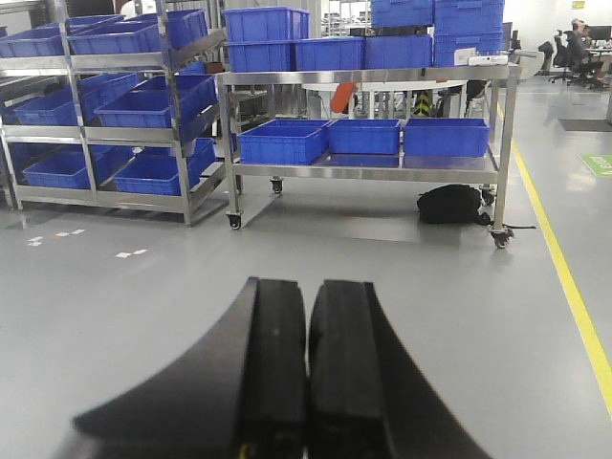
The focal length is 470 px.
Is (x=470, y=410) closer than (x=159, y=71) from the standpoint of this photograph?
Yes

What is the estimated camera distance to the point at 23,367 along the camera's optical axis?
5.215 feet

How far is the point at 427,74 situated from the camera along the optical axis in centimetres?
218.3

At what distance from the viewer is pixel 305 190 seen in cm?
327.1

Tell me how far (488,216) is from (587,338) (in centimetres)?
105.2

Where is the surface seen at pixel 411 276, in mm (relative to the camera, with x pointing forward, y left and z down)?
(2052, -510, 298)

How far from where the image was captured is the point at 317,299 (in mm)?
102

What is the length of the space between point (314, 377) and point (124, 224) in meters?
2.920

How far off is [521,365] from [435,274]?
2.034ft

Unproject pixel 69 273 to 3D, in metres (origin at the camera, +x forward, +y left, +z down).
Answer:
(2.234, 1.053, 0.309)

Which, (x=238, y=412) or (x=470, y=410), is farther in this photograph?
(x=470, y=410)

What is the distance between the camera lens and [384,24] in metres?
2.278

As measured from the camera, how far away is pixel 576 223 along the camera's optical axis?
8.319ft

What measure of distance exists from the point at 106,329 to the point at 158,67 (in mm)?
1424

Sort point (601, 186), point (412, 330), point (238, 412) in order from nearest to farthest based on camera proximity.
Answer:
point (238, 412), point (412, 330), point (601, 186)

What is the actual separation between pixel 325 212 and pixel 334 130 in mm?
491

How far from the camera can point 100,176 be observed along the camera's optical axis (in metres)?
2.991

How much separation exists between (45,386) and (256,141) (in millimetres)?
1531

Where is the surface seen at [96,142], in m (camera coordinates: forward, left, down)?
(2.783, 1.157, -0.387)

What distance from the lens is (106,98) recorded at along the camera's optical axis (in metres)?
3.199

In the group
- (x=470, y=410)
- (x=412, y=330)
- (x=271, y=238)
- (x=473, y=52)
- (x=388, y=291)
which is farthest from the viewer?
(x=271, y=238)

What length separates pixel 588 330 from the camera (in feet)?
5.377

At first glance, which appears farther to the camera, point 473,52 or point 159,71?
point 159,71
